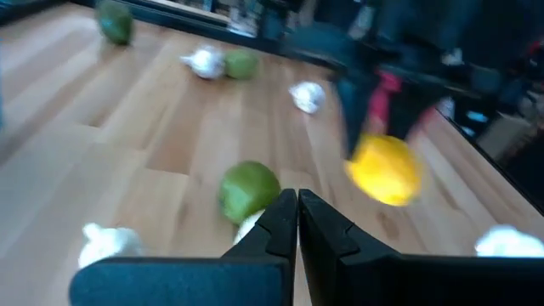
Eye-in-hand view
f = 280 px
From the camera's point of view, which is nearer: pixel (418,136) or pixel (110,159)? Pixel (110,159)
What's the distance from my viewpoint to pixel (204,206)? About 0.227 m
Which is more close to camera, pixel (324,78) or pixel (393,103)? Pixel (393,103)
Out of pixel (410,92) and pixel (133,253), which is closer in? Pixel (133,253)
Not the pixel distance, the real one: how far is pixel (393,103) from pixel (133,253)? About 0.237 m
